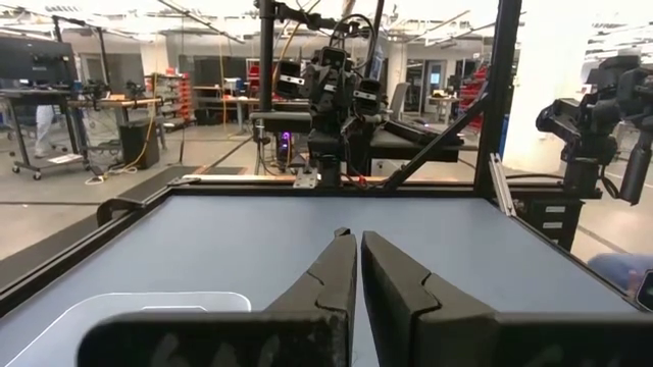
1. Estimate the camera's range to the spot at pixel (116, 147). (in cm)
about 361.2 cm
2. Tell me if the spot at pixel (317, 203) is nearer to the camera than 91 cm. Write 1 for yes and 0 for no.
1
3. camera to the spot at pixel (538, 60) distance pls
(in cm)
about 325.3 cm
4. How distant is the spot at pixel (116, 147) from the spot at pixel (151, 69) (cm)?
about 128.5 cm
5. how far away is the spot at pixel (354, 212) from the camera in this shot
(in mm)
about 591 mm
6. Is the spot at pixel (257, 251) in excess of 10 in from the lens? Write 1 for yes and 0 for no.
1
